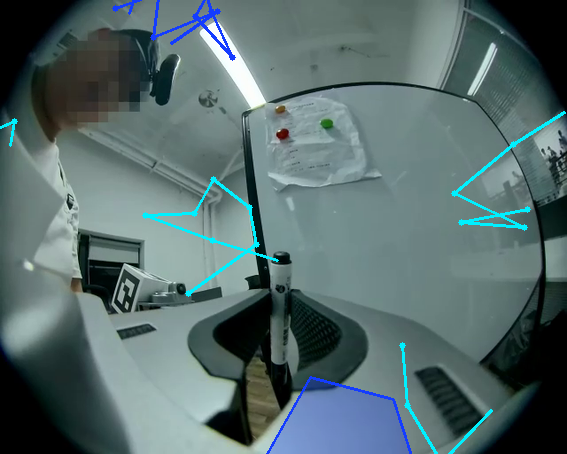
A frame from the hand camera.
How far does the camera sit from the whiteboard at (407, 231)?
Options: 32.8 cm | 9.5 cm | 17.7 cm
17.7 cm
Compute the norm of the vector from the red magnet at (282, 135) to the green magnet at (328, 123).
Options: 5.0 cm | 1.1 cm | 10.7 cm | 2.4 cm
10.7 cm
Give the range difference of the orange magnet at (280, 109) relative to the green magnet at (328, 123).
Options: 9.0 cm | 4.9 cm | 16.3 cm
4.9 cm
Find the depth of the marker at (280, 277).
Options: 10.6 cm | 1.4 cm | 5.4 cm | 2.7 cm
10.6 cm
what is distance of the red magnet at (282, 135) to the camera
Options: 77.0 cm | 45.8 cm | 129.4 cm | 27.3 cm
27.3 cm
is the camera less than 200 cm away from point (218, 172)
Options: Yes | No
No
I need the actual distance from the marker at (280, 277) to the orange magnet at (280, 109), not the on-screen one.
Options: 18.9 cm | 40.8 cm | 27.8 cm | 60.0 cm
40.8 cm
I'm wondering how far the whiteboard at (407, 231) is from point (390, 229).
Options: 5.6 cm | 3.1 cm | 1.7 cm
3.1 cm
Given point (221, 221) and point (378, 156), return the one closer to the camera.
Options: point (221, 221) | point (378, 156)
point (378, 156)
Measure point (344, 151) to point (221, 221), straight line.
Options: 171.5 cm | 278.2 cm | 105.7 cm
278.2 cm
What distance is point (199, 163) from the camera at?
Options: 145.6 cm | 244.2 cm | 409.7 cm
244.2 cm
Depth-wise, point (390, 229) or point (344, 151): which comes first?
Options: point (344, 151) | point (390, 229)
point (390, 229)
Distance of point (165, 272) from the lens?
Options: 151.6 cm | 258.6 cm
151.6 cm
